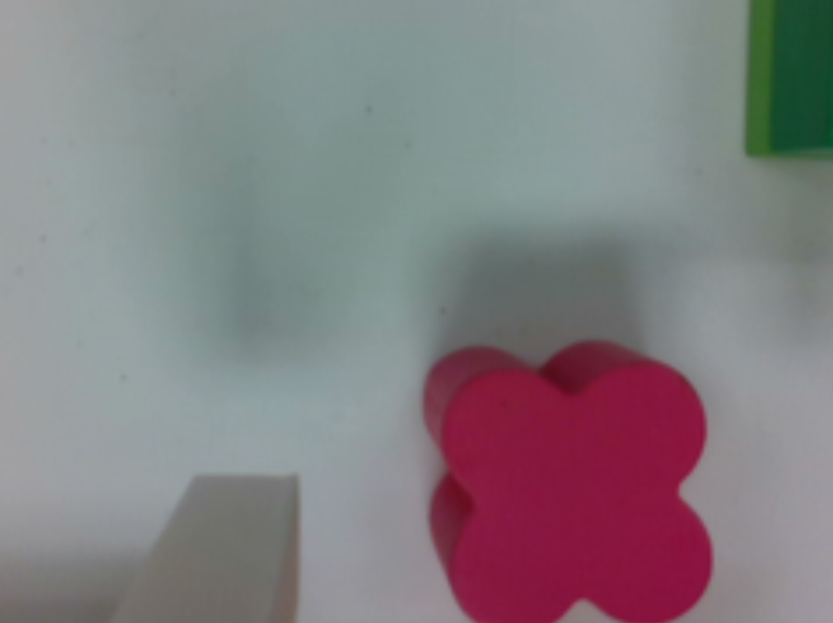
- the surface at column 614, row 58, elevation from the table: 0 mm
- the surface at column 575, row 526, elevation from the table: 25 mm
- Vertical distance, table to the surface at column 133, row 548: 0 mm
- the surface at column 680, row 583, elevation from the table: 25 mm
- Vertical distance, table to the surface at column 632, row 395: 25 mm
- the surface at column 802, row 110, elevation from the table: 20 mm
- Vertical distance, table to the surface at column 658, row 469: 25 mm
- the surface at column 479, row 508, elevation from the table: 25 mm
